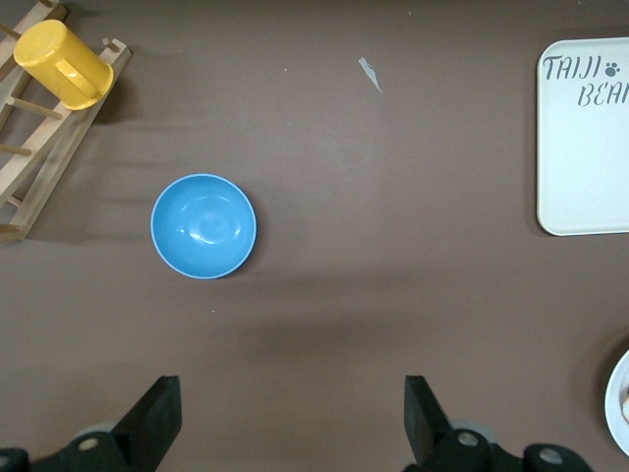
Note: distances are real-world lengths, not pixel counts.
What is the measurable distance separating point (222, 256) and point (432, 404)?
430mm

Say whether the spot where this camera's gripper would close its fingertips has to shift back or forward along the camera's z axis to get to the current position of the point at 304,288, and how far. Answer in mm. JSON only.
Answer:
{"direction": "forward", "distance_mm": 379}

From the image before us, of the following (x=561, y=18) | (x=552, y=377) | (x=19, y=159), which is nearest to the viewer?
(x=19, y=159)

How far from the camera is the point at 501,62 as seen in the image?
52.1 centimetres

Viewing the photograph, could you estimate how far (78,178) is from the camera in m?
0.526

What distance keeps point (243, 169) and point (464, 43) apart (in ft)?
1.148

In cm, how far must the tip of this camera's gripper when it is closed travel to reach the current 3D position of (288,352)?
40.1

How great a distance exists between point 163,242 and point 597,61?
635 millimetres

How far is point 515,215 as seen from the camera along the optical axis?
53.8 cm

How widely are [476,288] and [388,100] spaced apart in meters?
0.293

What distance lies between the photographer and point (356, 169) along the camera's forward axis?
0.530 m

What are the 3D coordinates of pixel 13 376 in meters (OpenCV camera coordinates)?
(-0.442, 0.197, 0.549)

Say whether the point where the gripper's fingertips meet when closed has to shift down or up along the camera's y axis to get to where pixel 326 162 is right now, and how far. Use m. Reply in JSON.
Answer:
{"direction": "up", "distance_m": 0.170}

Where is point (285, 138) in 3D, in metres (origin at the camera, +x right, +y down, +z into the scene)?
(-0.044, -0.141, 0.525)

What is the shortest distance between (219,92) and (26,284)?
38.7 centimetres

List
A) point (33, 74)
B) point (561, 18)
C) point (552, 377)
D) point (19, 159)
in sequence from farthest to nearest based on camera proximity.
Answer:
point (552, 377), point (561, 18), point (19, 159), point (33, 74)

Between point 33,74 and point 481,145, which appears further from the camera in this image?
point 481,145

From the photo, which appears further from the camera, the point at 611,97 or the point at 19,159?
the point at 611,97

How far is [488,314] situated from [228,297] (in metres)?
0.376

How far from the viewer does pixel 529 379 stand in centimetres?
55.9

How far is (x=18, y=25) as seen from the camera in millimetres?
482

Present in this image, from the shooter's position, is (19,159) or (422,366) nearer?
(19,159)

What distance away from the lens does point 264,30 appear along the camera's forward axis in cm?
51.3

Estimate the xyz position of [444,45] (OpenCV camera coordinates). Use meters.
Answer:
(0.174, -0.267, 0.518)

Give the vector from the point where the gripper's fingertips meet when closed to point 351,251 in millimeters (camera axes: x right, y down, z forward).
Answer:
(58, -47, 375)

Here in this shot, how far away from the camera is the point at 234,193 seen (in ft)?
1.612

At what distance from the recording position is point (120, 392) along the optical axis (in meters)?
0.553
